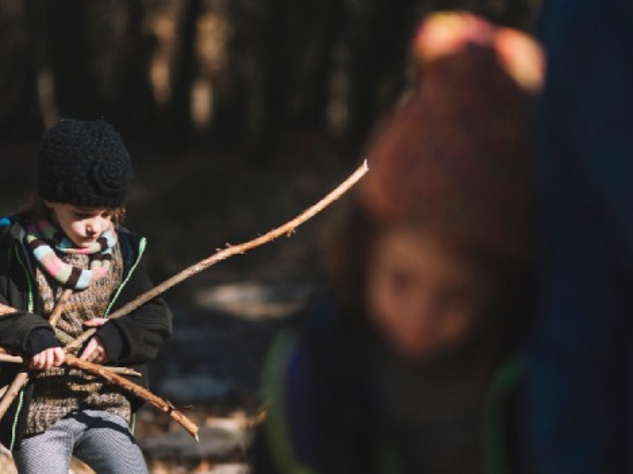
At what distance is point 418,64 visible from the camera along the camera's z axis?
2.09 m

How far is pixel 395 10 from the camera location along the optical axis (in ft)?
57.5

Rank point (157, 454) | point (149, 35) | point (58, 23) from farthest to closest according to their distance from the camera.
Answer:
point (149, 35), point (58, 23), point (157, 454)

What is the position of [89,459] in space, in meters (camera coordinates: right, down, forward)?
(-0.70, 0.69, 4.60)

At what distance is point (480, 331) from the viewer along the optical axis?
200cm

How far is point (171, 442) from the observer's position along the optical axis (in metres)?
8.17

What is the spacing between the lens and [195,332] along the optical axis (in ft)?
35.0

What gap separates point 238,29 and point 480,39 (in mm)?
21245

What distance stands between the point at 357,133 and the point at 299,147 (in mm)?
781

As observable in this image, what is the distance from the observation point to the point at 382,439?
203 centimetres

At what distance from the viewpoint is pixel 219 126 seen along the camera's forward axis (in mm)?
20200

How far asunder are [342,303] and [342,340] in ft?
0.17

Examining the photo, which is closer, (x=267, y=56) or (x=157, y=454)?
(x=157, y=454)

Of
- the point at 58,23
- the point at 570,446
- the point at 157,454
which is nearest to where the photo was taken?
the point at 570,446

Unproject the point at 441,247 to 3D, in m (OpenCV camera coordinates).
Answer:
(0.16, 0.01, 1.93)

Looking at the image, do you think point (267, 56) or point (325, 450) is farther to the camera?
point (267, 56)

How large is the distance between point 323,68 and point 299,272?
6.63m

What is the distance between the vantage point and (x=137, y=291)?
470cm

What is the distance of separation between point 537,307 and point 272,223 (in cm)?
1328

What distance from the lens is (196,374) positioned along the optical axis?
9645mm

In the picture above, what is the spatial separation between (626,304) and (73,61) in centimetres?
1501

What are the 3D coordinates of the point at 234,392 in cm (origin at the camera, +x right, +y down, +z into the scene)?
(-51, 97, 931)

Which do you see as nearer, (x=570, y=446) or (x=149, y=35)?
(x=570, y=446)
